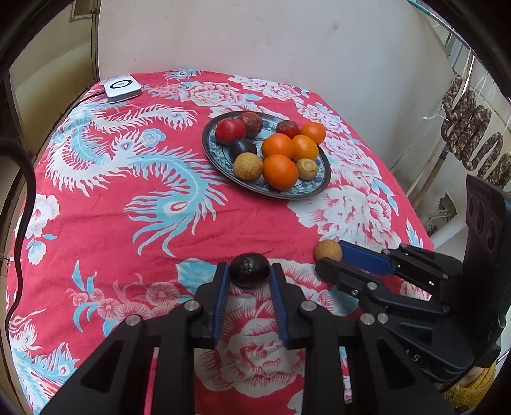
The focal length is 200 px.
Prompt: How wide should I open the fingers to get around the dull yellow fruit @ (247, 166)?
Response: That'd be about 2.5 cm.

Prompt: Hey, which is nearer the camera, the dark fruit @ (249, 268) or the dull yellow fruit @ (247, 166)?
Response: The dark fruit is closer to the camera.

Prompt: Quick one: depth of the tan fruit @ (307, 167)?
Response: Its depth is about 18.6 cm.

